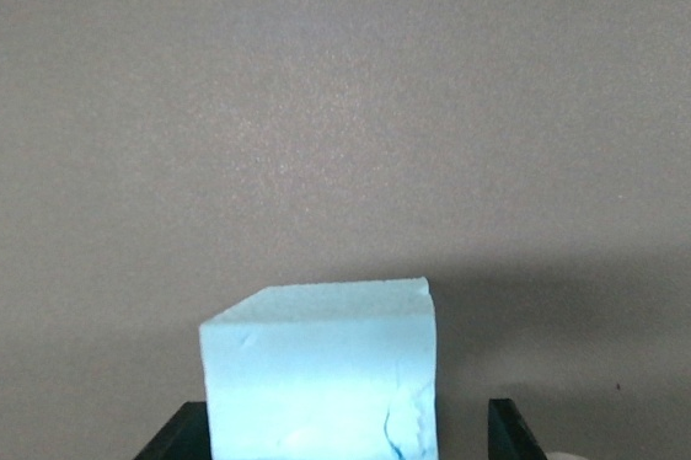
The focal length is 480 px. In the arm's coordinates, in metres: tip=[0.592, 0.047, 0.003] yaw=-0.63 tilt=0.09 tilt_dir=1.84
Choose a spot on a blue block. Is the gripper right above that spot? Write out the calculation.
Blue block: at (315, 369)
Where the gripper would land: (351, 431)
Error right in the image ≈ -0.001 m
Error up in the image ≈ 0.037 m
Image right, in the arm's axes = (cos(yaw), sin(yaw)) = (cos(-0.63), sin(-0.63)) = (0.808, -0.589)
Image up, in the arm's axes = (-sin(yaw), cos(yaw)) = (0.589, 0.808)
Move = error right × image right + error up × image up = -0.001 × (0.808, -0.589) + 0.037 × (0.589, 0.808) = (0.021, 0.030) m
Goal = tip + move = (0.592, 0.047) + (0.021, 0.030) = (0.613, 0.077) m
Distance to move = √(0.021² + 0.030²) = 0.037 m
Lined up (within 0.02 m)? 0.037 ≥ 0.02, so no
